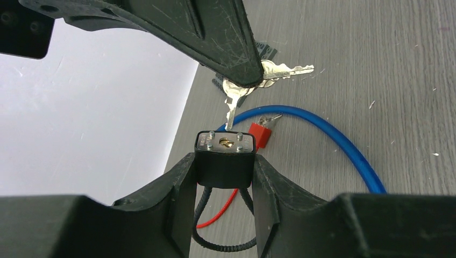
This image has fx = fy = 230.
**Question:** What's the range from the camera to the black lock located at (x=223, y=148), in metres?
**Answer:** Looks like 0.125 metres.

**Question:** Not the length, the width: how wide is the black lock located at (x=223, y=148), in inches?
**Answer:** About 1.3 inches.

